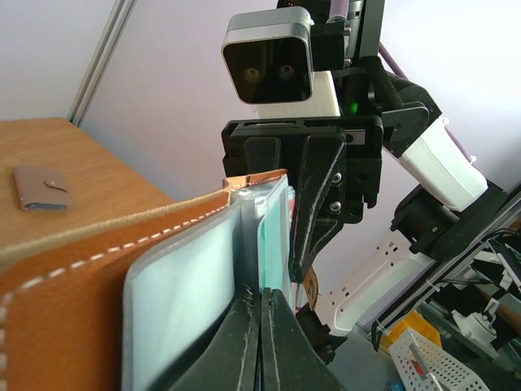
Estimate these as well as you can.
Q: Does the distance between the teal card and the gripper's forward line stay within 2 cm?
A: Yes.
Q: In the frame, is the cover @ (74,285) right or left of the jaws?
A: Left.
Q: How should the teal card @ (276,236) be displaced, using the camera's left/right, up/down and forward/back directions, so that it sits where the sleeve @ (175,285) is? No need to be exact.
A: 2 cm to the left, 0 cm down and 5 cm back.
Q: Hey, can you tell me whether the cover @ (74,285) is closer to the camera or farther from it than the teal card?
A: Closer.
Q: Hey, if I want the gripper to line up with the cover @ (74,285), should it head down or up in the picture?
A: Up.
